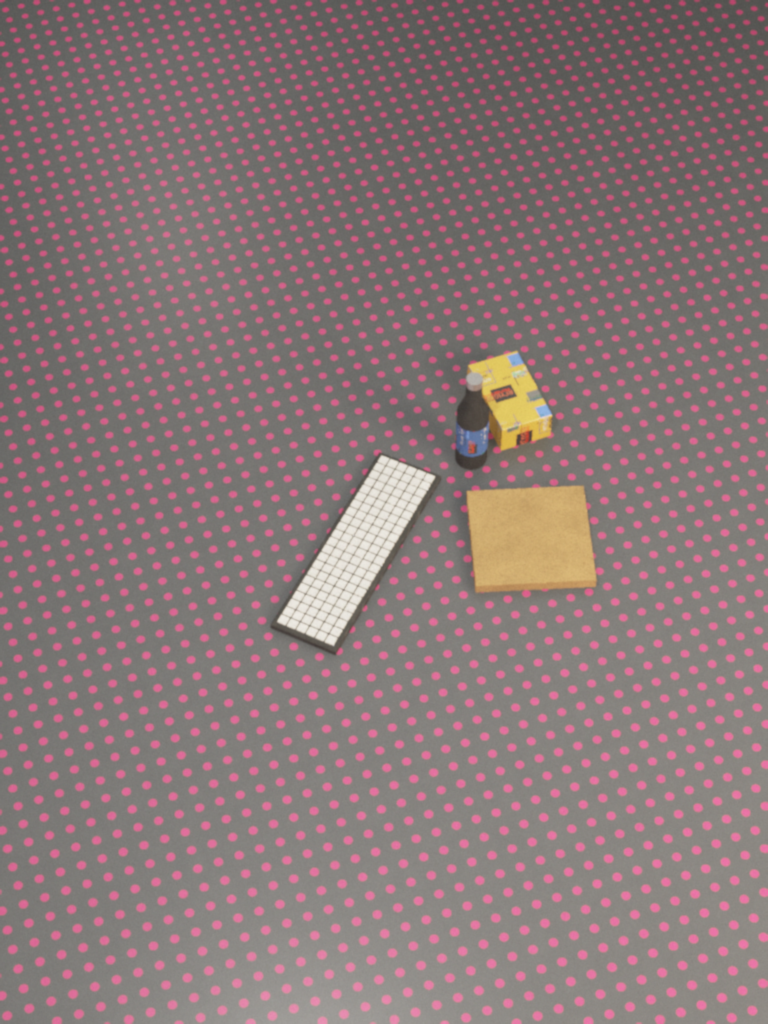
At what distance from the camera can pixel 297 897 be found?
3489 mm

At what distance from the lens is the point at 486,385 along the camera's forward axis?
4.047 m

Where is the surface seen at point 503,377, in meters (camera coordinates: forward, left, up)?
(4.059, -0.227, 0.256)

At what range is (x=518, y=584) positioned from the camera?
12.564 ft

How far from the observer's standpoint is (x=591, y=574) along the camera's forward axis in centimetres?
383.9

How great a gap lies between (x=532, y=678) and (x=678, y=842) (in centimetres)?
39.4

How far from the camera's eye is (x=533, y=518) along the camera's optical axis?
3913 mm

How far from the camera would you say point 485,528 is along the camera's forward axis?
3900 mm

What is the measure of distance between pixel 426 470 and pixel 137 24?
140.8 cm

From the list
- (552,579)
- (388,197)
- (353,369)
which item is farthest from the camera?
(388,197)

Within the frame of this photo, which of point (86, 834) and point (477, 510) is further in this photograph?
point (477, 510)

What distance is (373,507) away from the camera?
3.935 m

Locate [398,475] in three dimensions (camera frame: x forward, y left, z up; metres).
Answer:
(3.979, -0.027, 0.068)

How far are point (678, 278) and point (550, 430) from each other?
0.489 m

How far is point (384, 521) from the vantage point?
12.850ft

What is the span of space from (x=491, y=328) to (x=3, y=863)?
1439mm

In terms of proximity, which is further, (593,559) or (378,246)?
(378,246)
